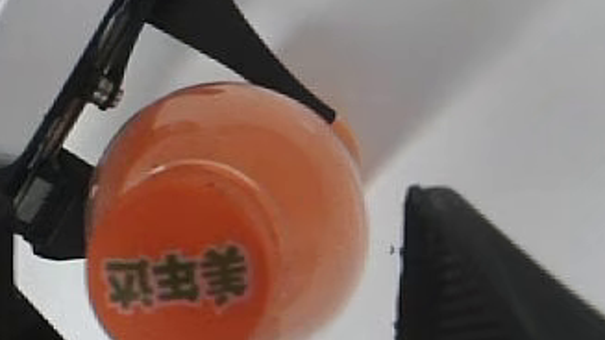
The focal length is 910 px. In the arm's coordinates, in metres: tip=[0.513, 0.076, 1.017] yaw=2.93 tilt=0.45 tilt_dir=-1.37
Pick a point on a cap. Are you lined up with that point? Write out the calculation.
Cap: pixel (178, 283)
Spot straight below the gripper: (226, 242)
Offset right in the image ≈ -0.007 m
Offset up in the image ≈ -0.006 m
Image right, in the arm's axes = (cos(yaw), sin(yaw)) = (cos(2.93), sin(2.93)) = (-0.978, 0.210)
Image up, in the arm's axes = (-sin(yaw), cos(yaw)) = (-0.210, -0.978)
Move = offset right × image right + offset up × image up = -0.007 × (-0.978, 0.210) + (-0.006) × (-0.210, -0.978) = (0.008, 0.004) m
New position = tip + move = (0.513, 0.076) + (0.008, 0.004) = (0.521, 0.080) m
Length of the move = √(0.008² + 0.004²) = 0.009 m
Lined up (within 0.02 m)? 0.009 < 0.02, so yes
